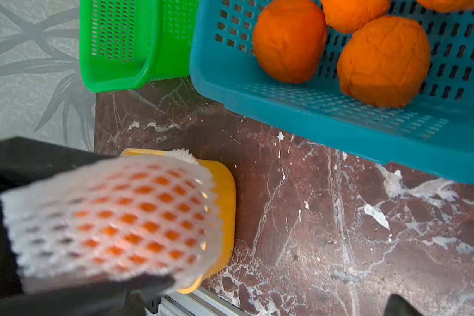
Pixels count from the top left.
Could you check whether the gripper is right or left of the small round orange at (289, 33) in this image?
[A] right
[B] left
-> B
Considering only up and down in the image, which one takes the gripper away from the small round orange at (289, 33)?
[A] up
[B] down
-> B
